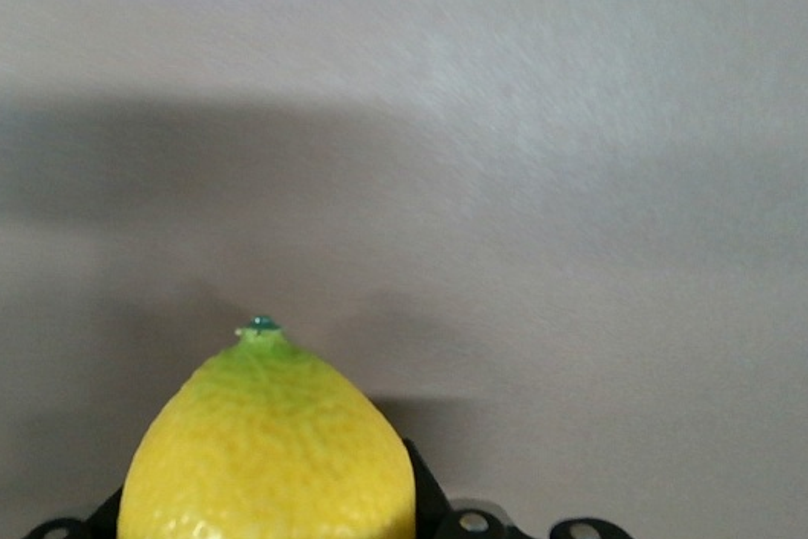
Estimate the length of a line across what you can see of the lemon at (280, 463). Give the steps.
True span ≈ 5.5 cm
Edges: (132, 463), (410, 463)
Span in the image = 410 - 132 = 278 px
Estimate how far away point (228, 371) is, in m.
0.122
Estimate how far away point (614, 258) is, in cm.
16.0
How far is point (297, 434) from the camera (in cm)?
10.8
